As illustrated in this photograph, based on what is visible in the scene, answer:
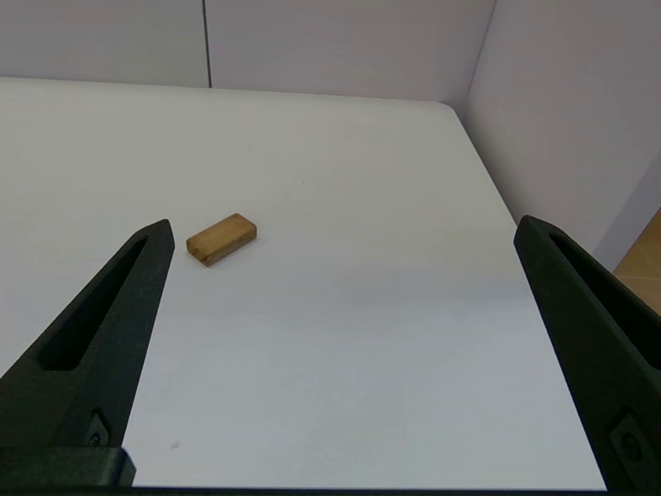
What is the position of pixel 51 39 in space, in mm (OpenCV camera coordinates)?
(-401, -299, 611)

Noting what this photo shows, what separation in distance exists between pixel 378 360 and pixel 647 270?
1.696 metres

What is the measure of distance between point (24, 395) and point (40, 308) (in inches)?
12.19

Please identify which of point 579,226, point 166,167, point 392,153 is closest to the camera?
point 579,226

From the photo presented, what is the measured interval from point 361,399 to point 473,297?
0.145 meters

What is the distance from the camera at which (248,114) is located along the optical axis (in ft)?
2.034

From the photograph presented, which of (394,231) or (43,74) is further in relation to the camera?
(43,74)

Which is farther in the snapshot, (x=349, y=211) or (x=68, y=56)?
(x=68, y=56)

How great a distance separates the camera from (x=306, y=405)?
0.939ft

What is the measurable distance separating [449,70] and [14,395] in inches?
27.63

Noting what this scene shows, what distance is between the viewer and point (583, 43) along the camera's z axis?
16.57 inches

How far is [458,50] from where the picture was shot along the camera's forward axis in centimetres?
65.0

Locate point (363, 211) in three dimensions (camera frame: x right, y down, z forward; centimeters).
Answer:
(3.4, -3.8, 46.5)

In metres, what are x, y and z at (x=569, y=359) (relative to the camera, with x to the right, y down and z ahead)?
(0.052, 0.024, 0.100)

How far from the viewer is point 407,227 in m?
0.451

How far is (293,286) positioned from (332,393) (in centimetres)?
10.3

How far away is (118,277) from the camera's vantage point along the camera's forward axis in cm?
9.7

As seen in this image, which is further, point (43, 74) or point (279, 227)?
point (43, 74)

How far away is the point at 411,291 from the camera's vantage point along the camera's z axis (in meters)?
0.381

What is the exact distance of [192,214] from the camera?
17.05 inches

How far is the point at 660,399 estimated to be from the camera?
0.243 ft

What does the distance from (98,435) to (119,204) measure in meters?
0.408

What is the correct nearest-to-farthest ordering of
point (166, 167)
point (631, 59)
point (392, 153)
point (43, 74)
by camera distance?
1. point (631, 59)
2. point (166, 167)
3. point (392, 153)
4. point (43, 74)
